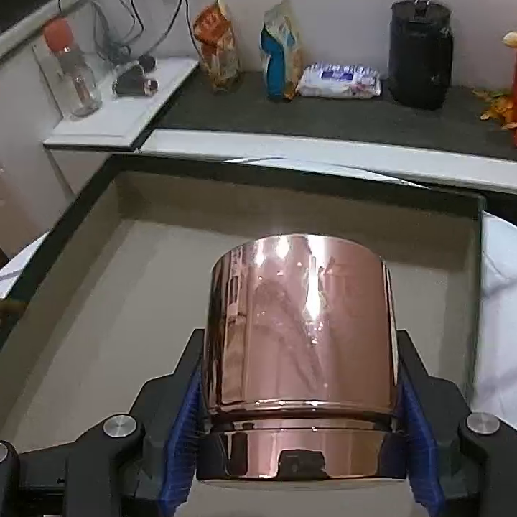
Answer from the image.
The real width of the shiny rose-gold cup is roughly 43 mm.
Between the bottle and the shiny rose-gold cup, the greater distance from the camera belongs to the bottle.
